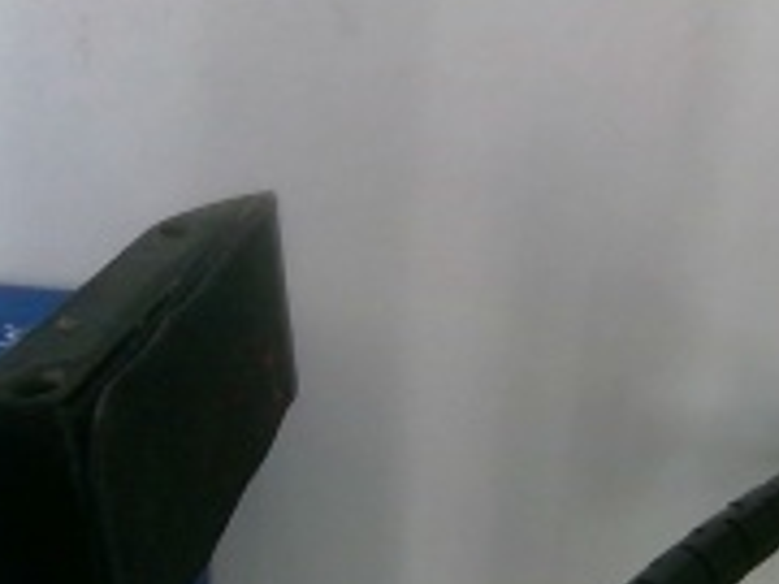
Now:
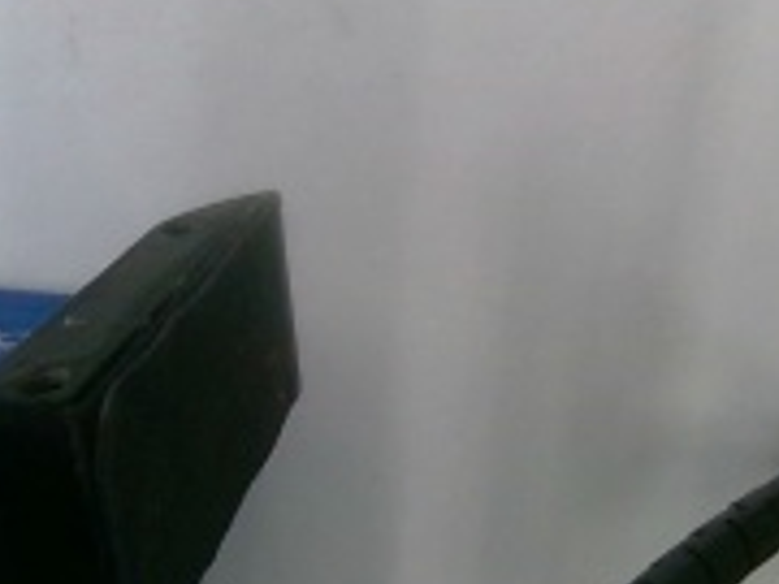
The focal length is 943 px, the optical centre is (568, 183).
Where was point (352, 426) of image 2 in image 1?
[358, 419]
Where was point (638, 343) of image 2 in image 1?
[639, 338]
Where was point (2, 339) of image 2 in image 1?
[14, 335]
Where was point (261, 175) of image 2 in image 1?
[264, 174]
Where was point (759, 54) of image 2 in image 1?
[757, 51]
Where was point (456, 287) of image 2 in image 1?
[460, 283]
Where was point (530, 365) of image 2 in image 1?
[533, 359]
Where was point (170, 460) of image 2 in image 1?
on the gripper
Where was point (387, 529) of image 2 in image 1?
[393, 521]
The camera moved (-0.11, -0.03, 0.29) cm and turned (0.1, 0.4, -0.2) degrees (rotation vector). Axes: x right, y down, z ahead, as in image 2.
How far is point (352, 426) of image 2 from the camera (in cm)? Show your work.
Match in image 1: (358, 419)
Lens distortion: small
Without the rotation = (358, 419) rotated by (-0.1, -0.4, 0.2) degrees = (350, 420)
Disparity in y = 420 − 426 = -6 px, too small to triangulate
Estimated depth ≈ 20.0 cm
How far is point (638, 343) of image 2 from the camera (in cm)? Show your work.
Match in image 1: (639, 338)
Lens distortion: small
Without the rotation = (639, 338) rotated by (-0.1, -0.4, 0.2) degrees = (632, 340)
Disparity in x = 632 − 638 = -6 px, too small to triangulate
Estimated depth ≈ 19.8 cm
